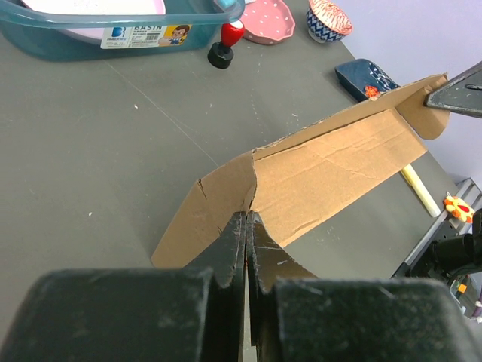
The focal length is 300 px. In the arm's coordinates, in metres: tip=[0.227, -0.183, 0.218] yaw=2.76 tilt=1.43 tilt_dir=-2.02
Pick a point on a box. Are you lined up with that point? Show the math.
Box: at (298, 180)
Going straight down, the gripper lands at: (166, 291)
Gap right in the picture ≈ 0.051 m
Gap up in the picture ≈ 0.048 m
Picture right, in the arm's axes = (cos(yaw), sin(yaw)) = (cos(2.76), sin(2.76)) = (-0.928, 0.372)
Picture up, in the arm's axes = (-sin(yaw), cos(yaw)) = (-0.372, -0.928)
Move = gap right * picture right + gap up * picture up = 0.051 * (-0.928, 0.372) + 0.048 * (-0.372, -0.928) = (-0.065, -0.026) m
Target = tip + move = (0.227, -0.183) + (-0.065, -0.026) = (0.162, -0.209) m
Distance to move = sqrt((-0.065)^2 + (-0.026)^2) = 0.070 m
Lined up (within 0.02 m)? 0.070 >= 0.02, so no
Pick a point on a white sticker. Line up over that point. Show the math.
White sticker: at (156, 35)
Going straight down, the gripper lands at: (166, 291)
Gap right in the picture ≈ -0.073 m
Gap up in the picture ≈ 0.317 m
Picture right, in the arm's axes = (cos(yaw), sin(yaw)) = (cos(2.76), sin(2.76)) = (-0.928, 0.372)
Picture up, in the arm's axes = (-sin(yaw), cos(yaw)) = (-0.372, -0.928)
Move = gap right * picture right + gap up * picture up = -0.073 * (-0.928, 0.372) + 0.317 * (-0.372, -0.928) = (-0.050, -0.321) m
Target = tip + move = (0.227, -0.183) + (-0.050, -0.321) = (0.177, -0.504) m
Distance to move = sqrt((-0.050)^2 + (-0.321)^2) = 0.325 m
Lined up already (within 0.02 m)? 0.325 >= 0.02, so no
